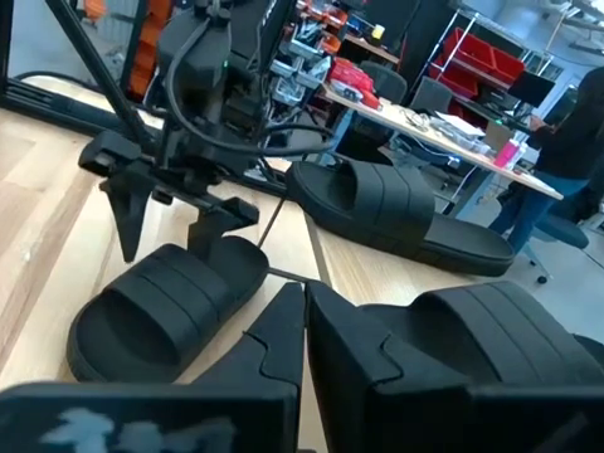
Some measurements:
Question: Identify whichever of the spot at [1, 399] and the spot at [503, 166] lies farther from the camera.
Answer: It's the spot at [503, 166].

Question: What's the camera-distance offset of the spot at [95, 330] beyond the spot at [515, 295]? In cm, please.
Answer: Estimated 5.3 centimeters.

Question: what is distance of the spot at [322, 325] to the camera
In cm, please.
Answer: Close to 8.4 centimeters.

